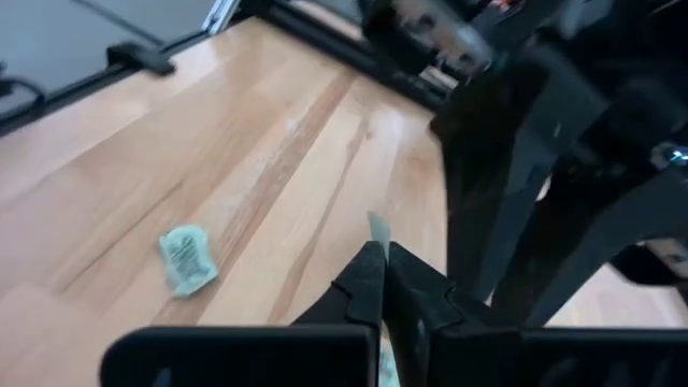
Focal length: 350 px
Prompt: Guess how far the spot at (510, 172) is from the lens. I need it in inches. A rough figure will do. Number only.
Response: 4

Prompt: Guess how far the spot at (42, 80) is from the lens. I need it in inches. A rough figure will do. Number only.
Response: 11

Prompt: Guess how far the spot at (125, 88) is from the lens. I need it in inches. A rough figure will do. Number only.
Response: 12

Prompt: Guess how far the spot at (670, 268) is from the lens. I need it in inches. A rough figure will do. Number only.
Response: 6

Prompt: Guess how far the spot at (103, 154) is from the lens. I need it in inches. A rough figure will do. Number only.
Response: 10

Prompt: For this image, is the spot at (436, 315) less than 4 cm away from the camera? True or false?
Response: False

